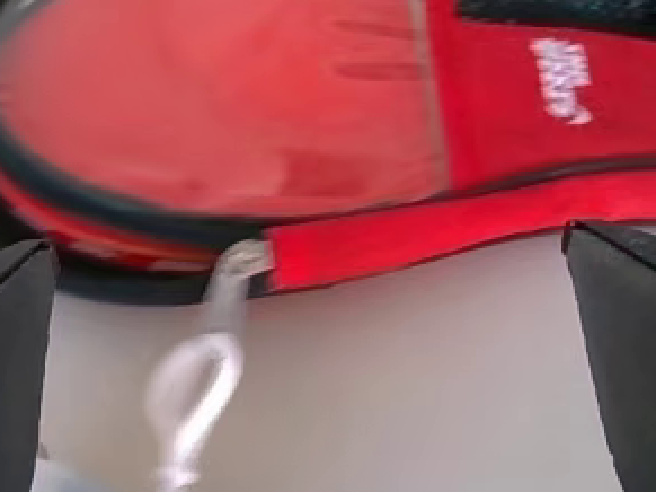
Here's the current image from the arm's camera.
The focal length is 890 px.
In camera coordinates, the spot at (242, 355) has a depth of 9.9 inches.
From the lens, the spot at (508, 104) is about 11.1 inches away.
The depth of the case seen at (605, 113) is 11.1 inches.
In the real scene, the spot at (242, 355) and the spot at (508, 104) are separated by 4.5 inches, point to point.
Along the optical axis, the spot at (539, 39) is offset behind the spot at (598, 240) by 7.3 inches.
From the spot at (470, 145) to the case seen at (605, 113) it is 1.8 inches.
The range from the camera to the spot at (161, 427) is 9.3 inches.
